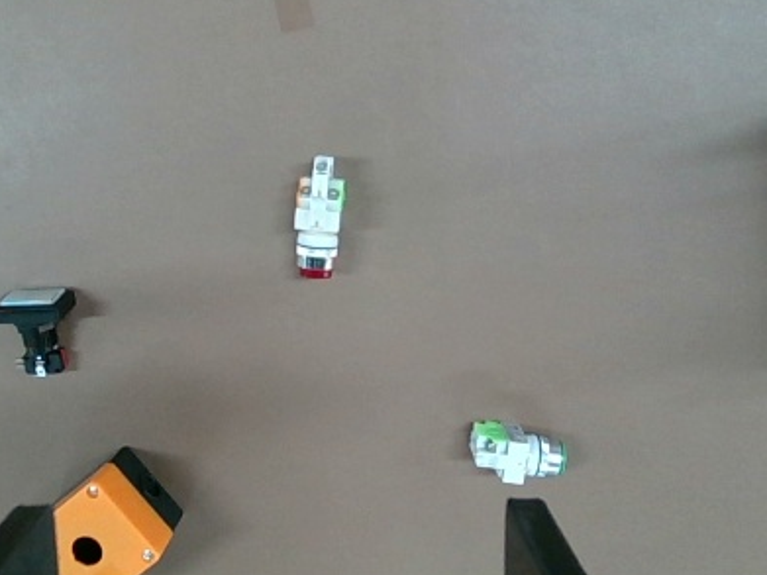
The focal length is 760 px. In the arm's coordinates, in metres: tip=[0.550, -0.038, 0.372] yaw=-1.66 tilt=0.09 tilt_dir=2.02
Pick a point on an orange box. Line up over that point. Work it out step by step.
Orange box: pixel (110, 536)
Going straight down, the gripper lands at: (362, 246)
Error right in the picture ≈ -0.171 m
Error up in the picture ≈ -0.187 m
Picture right, in the arm's axes = (cos(yaw), sin(yaw)) = (cos(-1.66), sin(-1.66)) = (-0.089, -0.996)
Picture up, in the arm's axes = (-sin(yaw), cos(yaw)) = (0.996, -0.089)
Move = error right × picture right + error up × picture up = -0.171 × (-0.089, -0.996) + (-0.187) × (0.996, -0.089) = (-0.171, 0.187) m
Target = tip + move = (0.550, -0.038) + (-0.171, 0.187) = (0.379, 0.149) m
Distance to move = √((-0.171)² + 0.187²) = 0.253 m
Lined up already (within 0.02 m)? 0.253 ≥ 0.02, so no
